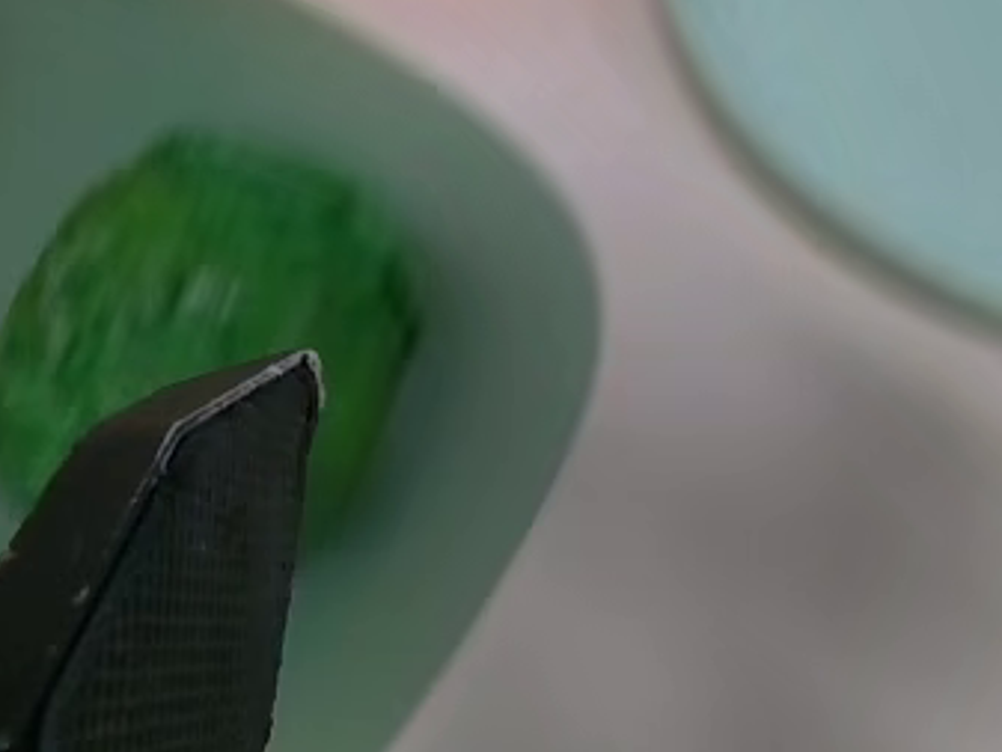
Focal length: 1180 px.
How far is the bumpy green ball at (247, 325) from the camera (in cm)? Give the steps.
Real span ≈ 5.2 cm
Opposite edges: (8, 314), (418, 334)
Span in the image = √((418 − 8)² + (334 − 314)²) = 410 px
Distance from the camera = focal length × real span ÷ span in the image = 1180 × 5.2 ÷ 410 = 15.0 cm
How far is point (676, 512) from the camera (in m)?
0.199
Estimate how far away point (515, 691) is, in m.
0.177
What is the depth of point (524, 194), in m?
0.231
